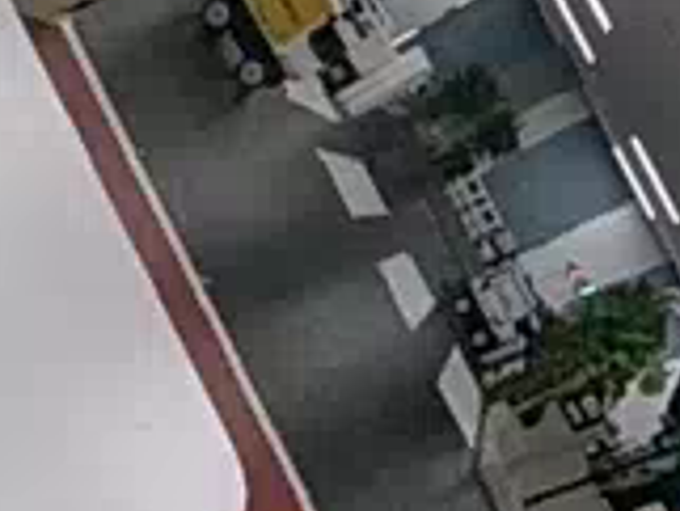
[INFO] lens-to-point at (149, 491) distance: 0.47 m.
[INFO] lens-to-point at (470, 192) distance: 13.77 m.
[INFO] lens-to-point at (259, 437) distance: 3.17 m.
